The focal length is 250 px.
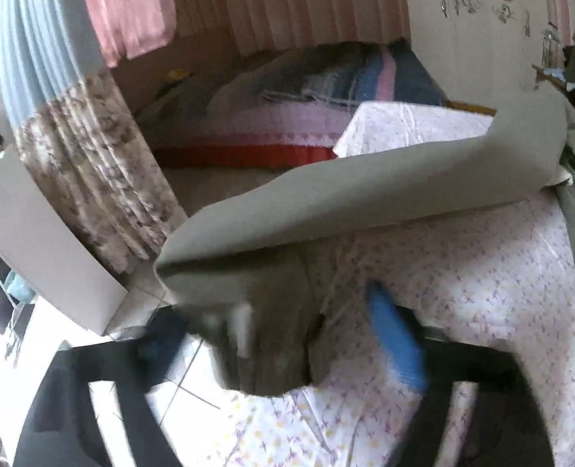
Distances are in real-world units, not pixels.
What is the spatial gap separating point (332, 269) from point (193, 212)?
1366mm

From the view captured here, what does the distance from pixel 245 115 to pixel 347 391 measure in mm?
1409

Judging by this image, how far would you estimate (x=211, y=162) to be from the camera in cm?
166.0

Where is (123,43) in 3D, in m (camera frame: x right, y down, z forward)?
(-1.456, -1.652, 1.405)

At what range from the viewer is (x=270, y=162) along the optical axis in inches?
59.23

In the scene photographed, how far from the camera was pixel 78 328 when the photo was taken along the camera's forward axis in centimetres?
94.4

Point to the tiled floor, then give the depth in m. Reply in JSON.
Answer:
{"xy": [169, 405], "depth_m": 0.703}

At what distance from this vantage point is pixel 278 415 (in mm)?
118

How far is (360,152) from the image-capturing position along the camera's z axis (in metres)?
0.279

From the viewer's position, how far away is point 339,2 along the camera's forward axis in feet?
6.272

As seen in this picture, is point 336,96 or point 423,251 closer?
point 423,251

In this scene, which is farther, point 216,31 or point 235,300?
point 216,31

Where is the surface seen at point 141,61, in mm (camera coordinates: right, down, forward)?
(-1333, -1551, 1633)

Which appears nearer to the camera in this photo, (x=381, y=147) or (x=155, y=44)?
(x=381, y=147)

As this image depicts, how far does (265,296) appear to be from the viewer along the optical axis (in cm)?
9.4

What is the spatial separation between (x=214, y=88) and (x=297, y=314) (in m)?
1.793

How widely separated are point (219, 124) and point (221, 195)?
17.25 inches

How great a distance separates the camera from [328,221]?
0.286ft
